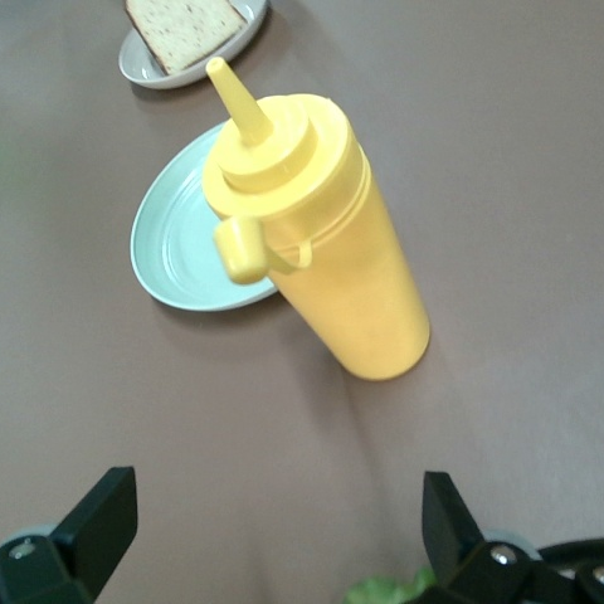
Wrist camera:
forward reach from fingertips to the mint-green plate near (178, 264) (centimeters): 25.0
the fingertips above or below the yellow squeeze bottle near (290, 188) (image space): below
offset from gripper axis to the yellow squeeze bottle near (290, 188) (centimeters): right: 0.2 and up: 9.8
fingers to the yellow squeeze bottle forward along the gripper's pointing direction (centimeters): 1.4
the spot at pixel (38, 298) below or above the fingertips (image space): above
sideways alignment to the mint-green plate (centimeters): left: 10.2
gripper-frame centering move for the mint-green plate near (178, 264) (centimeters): left: 10.2 and up: 6.4
